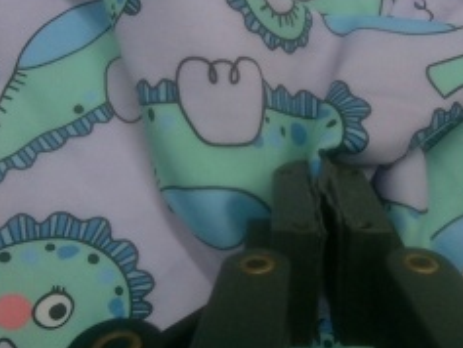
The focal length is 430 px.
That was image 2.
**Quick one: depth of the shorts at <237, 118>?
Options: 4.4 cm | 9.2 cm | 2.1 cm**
9.2 cm

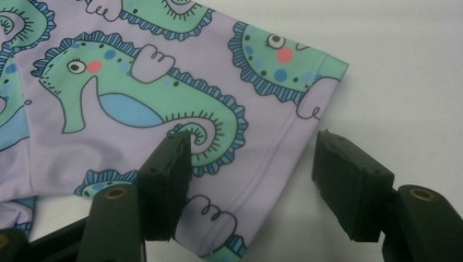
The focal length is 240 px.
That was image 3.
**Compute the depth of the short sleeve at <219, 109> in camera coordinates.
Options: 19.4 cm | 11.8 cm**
11.8 cm

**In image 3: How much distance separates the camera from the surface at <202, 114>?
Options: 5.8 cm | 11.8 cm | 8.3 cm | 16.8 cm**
11.8 cm

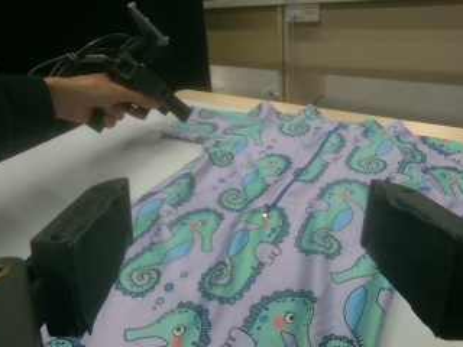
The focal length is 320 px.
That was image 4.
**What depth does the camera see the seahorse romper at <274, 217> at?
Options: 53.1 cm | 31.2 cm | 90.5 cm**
31.2 cm

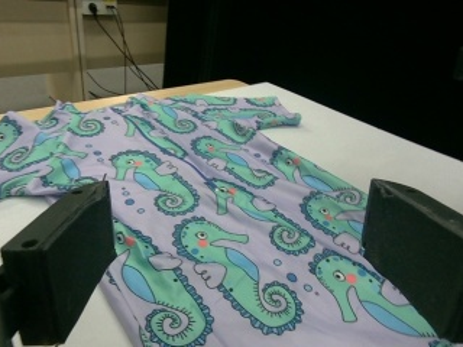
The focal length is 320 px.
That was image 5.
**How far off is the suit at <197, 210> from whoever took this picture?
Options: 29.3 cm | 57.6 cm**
29.3 cm

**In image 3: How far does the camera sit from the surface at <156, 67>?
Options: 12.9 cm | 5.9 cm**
12.9 cm

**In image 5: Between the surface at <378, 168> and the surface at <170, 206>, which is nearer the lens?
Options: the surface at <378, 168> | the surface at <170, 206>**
the surface at <170, 206>

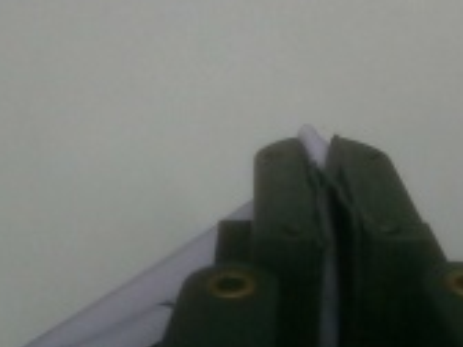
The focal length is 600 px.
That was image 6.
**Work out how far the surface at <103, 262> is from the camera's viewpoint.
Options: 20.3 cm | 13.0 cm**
20.3 cm

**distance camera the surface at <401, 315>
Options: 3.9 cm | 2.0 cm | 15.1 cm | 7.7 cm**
7.7 cm

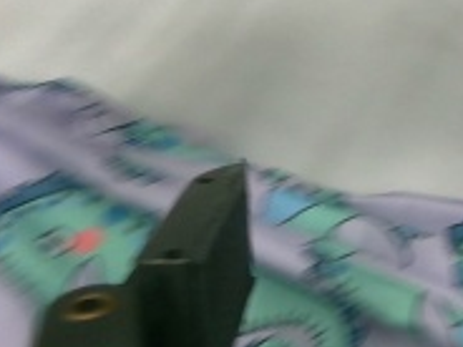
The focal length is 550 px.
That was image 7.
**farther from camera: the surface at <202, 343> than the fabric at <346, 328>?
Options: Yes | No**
No

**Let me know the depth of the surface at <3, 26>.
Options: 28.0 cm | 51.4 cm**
28.0 cm

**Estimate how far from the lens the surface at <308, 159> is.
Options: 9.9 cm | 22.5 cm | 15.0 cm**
22.5 cm

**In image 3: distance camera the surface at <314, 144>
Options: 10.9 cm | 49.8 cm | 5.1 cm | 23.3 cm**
10.9 cm

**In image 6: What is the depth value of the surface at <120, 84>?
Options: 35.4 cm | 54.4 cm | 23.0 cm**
23.0 cm

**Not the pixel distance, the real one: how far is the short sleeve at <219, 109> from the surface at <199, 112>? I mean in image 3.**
1.0 cm.

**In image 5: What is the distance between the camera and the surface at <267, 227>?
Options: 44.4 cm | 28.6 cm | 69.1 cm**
28.6 cm

